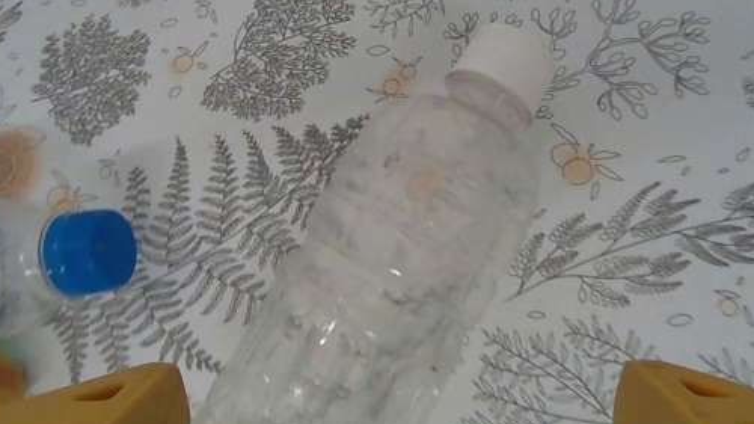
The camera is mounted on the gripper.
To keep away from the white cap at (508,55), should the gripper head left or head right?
left
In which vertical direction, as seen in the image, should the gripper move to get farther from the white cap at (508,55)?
down
